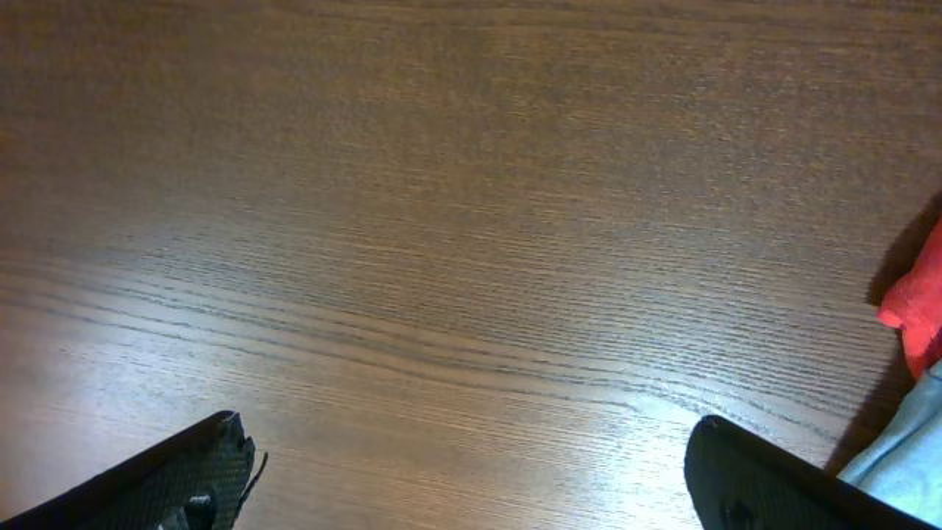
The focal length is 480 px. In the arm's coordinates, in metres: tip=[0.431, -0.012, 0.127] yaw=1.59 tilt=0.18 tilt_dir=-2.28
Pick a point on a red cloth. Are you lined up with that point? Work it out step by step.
Red cloth: at (910, 308)
Going straight down, the gripper lands at: (507, 251)
Error right in the image ≈ 0.164 m
Error up in the image ≈ -0.012 m
Image right, in the arm's axes = (cos(yaw), sin(yaw)) = (cos(1.59), sin(1.59)) = (-0.019, 1.000)
Image up, in the arm's axes = (-sin(yaw), cos(yaw)) = (-1.000, -0.019)
Move = error right · image right + error up · image up = 0.164 · (-0.019, 1.000) + (-0.012) · (-1.000, -0.019) = (0.009, 0.164) m
New position = tip + move = (0.431, -0.012) + (0.009, 0.164) = (0.440, 0.152) m
Length of the move = √(0.009² + 0.164²) = 0.164 m
Lined up (within 0.02 m)? 0.164 ≥ 0.02, so no
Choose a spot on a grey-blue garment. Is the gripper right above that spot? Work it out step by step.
Grey-blue garment: at (894, 470)
Going straight down, the gripper lands at: (507, 251)
Error right in the image ≈ 0.175 m
Error up in the image ≈ -0.088 m
Image right, in the arm's axes = (cos(yaw), sin(yaw)) = (cos(1.59), sin(1.59)) = (-0.019, 1.000)
Image up, in the arm's axes = (-sin(yaw), cos(yaw)) = (-1.000, -0.019)
Move = error right · image right + error up · image up = 0.175 · (-0.019, 1.000) + (-0.088) · (-1.000, -0.019) = (0.085, 0.177) m
New position = tip + move = (0.431, -0.012) + (0.085, 0.177) = (0.516, 0.165) m
Length of the move = √(0.085² + 0.177²) = 0.196 m
Lined up (within 0.02 m)? 0.196 ≥ 0.02, so no
